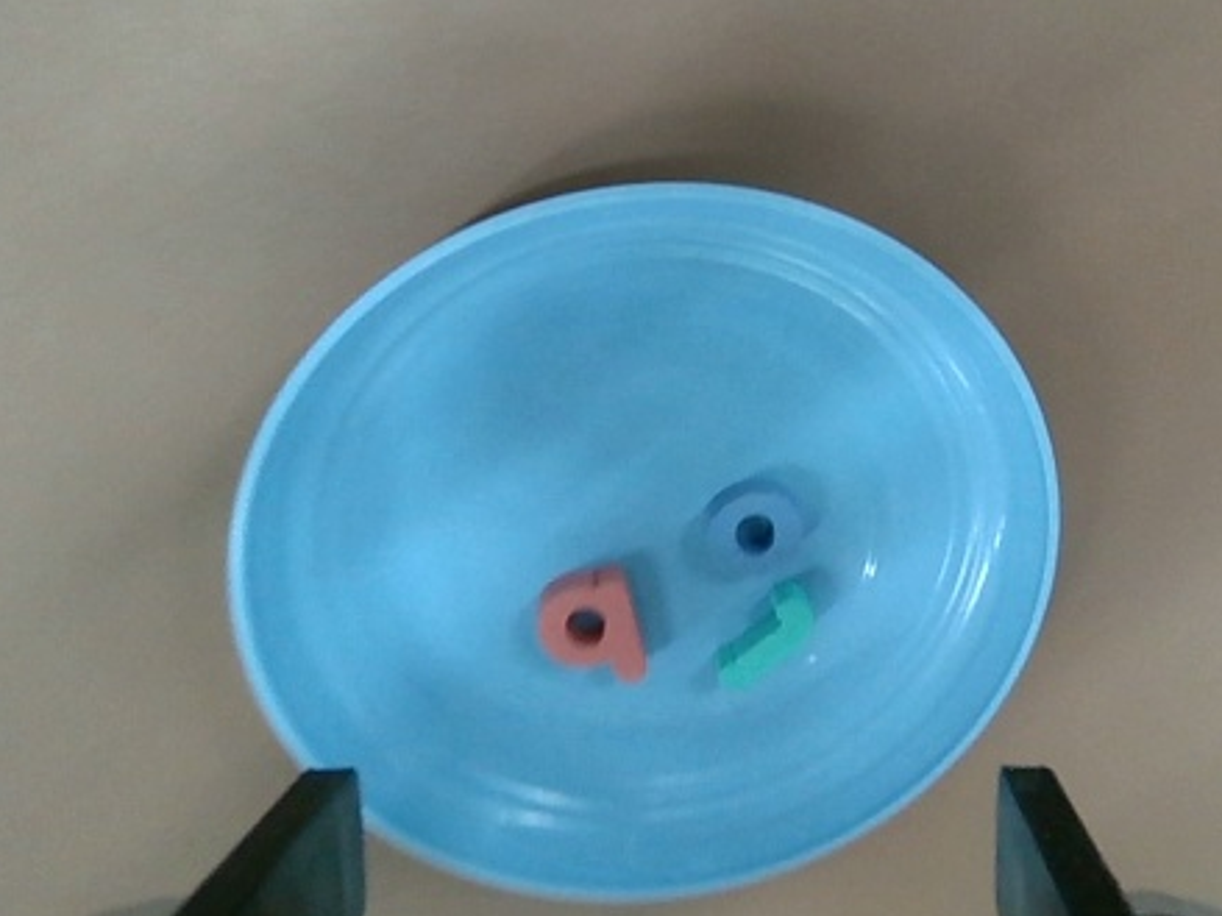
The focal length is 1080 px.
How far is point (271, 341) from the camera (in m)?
0.25
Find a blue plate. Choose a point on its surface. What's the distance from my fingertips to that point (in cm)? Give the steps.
Where the fingertips would meet: pixel (684, 790), depth ≈ 16.4 cm
Blue plate: pixel (708, 391), depth ≈ 26.2 cm
Ahead = object depth - fingertip depth = 26.2 - 16.4 = 9.8 cm
Right of the fingertips ≈ 0.0 cm
Down from the fingertips ≈ -6.0 cm
Distance = √(ahead² + right² + down²) = √(9.8² + 0.0² + (-6.0)²) = 11.5 cm
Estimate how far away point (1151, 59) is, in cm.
25.7
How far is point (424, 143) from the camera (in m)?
0.24
